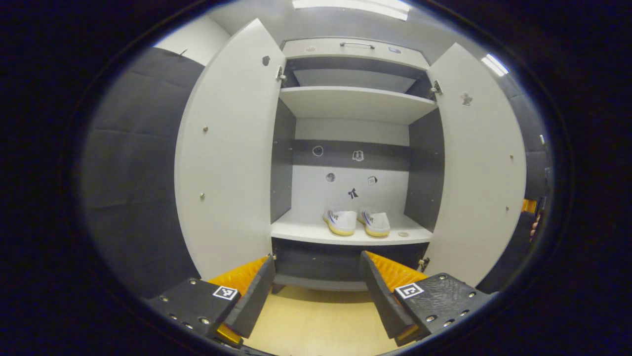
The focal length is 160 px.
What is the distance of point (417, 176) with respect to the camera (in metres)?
0.525

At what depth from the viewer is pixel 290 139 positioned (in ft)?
1.946

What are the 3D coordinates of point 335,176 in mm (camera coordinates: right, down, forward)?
(83, -18, 646)

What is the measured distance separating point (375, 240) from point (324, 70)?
695mm

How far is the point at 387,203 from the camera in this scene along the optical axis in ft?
2.074

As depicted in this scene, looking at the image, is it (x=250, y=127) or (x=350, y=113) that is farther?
(x=350, y=113)

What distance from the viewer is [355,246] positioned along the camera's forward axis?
62.2cm

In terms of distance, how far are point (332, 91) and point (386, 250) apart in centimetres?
70.3

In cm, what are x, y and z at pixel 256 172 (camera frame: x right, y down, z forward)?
(-13.1, -1.9, 33.1)

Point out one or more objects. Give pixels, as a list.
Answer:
- shoe cabinet (353, 49)

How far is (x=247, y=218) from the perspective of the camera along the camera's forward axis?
0.299m

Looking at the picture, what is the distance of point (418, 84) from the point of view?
0.409 meters

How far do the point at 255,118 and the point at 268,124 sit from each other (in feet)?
0.215

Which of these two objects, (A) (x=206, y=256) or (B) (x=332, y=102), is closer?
(A) (x=206, y=256)

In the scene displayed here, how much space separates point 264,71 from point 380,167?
576mm

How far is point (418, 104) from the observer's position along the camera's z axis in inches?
14.43

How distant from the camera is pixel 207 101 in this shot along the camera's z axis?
156 mm

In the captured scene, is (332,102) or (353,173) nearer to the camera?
(332,102)
